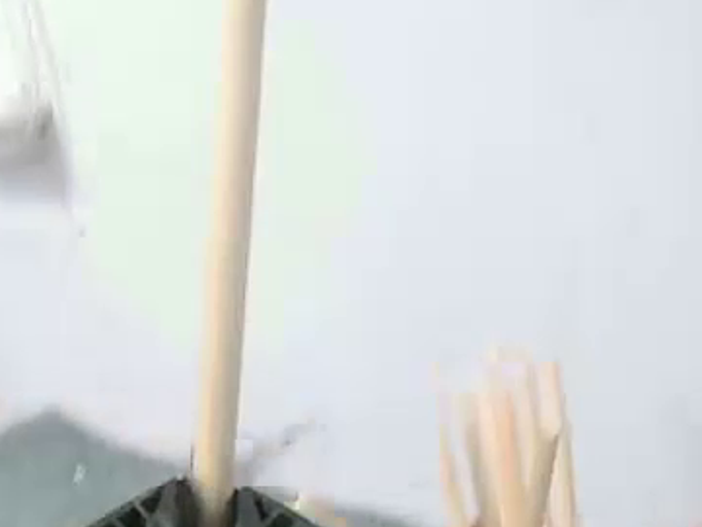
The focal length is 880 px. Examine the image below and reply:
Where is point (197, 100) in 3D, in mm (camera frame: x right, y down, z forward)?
(-93, -99, 535)

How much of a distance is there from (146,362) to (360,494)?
19.3 centimetres

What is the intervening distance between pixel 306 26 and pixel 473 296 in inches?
6.72

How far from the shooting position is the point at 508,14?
1.408ft

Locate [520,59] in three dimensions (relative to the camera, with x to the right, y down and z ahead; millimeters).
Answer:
(78, -94, 433)

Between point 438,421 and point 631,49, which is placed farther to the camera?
point 438,421

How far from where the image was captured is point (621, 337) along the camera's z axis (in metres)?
0.461

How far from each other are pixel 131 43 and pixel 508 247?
0.855 feet

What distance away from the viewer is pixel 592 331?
1.528ft

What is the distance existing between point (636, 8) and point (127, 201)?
342 mm

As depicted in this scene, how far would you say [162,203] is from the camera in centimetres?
58.1

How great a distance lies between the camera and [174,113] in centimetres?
54.6

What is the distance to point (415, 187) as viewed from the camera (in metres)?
0.484

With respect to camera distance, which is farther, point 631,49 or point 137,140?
point 137,140

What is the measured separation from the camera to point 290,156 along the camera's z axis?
1.692ft

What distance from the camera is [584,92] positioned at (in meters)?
0.425

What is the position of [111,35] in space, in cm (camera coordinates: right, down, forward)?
(-14.9, -14.2, 54.8)

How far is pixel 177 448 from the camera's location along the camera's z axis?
667mm

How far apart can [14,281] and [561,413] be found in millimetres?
444

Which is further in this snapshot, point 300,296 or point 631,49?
point 300,296

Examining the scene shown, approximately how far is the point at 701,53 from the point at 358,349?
0.808 feet
